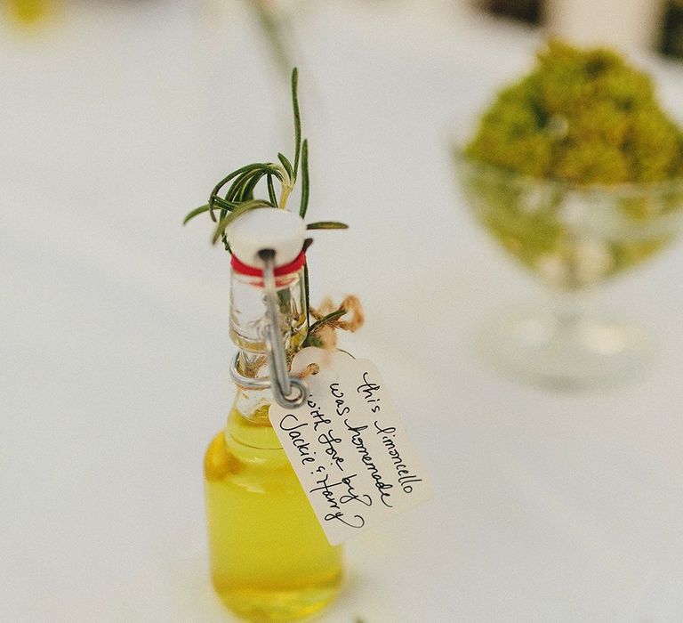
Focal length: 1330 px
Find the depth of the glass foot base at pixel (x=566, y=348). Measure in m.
roughly 0.575m
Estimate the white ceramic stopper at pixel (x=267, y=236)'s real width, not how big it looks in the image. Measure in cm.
roughly 2.0cm
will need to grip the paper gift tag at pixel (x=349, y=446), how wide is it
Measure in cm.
roughly 3.3cm
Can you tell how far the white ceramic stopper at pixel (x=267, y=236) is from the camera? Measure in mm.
roughly 344mm
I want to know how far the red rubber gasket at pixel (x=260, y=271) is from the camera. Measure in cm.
roughly 35.0cm
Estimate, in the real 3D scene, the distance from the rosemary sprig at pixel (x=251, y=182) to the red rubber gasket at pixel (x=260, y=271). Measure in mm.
roughly 32mm
